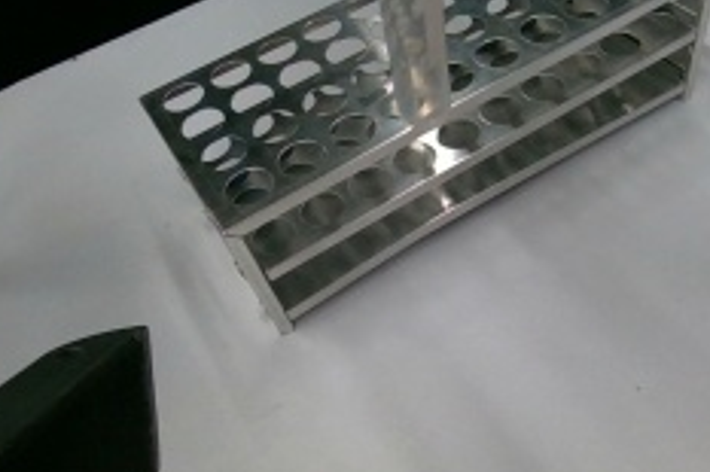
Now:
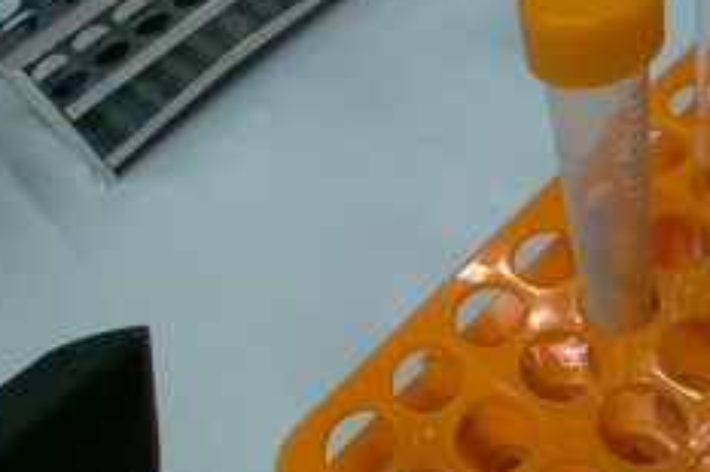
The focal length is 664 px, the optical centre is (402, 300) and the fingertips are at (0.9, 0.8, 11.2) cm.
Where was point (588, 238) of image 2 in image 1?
out of view
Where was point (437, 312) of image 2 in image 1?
out of view
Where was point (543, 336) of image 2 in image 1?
out of view
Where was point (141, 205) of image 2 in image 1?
[316, 371]
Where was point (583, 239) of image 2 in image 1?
out of view
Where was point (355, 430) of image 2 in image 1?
out of view
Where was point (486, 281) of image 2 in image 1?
out of view
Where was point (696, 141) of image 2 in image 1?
out of view
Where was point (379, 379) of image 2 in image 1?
out of view
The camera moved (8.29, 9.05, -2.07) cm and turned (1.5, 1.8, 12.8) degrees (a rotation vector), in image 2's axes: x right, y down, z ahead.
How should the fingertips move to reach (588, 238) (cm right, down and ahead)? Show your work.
Same point in image 1: out of view, so can't triangulate
Depth ≈ 13.2 cm
Right of the camera = (x - centre x) * depth / focal length = (588 - 402) * 13.2 / 664 = 3.7 cm
Down from the camera = (y - centre y) * depth / focal length = (238 - 300) * 13.2 / 664 = -1.2 cm
From the fingertips = (right, down, depth) - fingertips = (3.7, -1.2, 13.2) - (0.9, 0.8, 11.2) = (2.8, -2.0, 2.0) cm
Between the fingers? no
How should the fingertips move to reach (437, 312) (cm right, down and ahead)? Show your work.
Same point in image 1: out of view, so can't triangulate
Depth ≈ 17.1 cm
Right of the camera = (x - centre x) * depth / focal length = (437 - 402) * 17.1 / 664 = 0.9 cm
Down from the camera = (y - centre y) * depth / focal length = (312 - 300) * 17.1 / 664 = 0.3 cm
From the fingertips = (right, down, depth) - fingertips = (0.9, 0.3, 17.1) - (0.9, 0.8, 11.2) = (0.0, -0.5, 5.9) cm
Between the fingers? no
